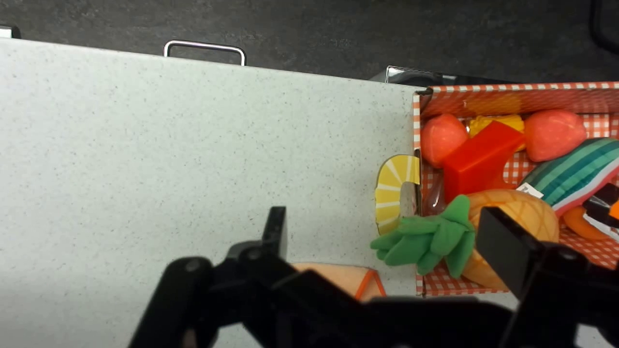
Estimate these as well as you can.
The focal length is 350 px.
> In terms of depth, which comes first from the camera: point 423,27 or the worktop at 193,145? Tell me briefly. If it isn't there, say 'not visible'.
the worktop at 193,145
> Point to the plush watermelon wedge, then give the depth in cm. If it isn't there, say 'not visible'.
575,169, 34.2 cm
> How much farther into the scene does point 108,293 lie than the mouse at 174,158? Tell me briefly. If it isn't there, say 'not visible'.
not visible
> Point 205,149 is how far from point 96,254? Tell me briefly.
~17.1 cm
